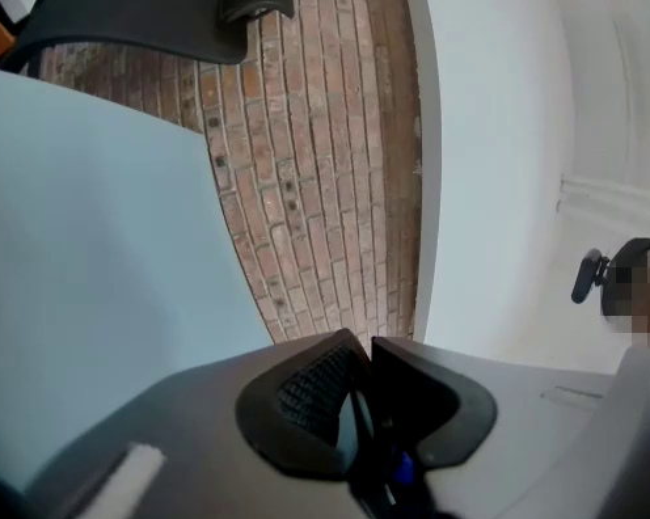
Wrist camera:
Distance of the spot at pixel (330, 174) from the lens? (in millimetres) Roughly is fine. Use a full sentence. From the viewpoint of this photo, the spot at pixel (330, 174) is 585 mm away.
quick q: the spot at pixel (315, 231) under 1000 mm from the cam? Yes.
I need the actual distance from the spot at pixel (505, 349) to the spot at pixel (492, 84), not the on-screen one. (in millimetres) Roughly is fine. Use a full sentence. Going straight from the spot at pixel (505, 349) to the spot at pixel (492, 84) covers 2318 mm.
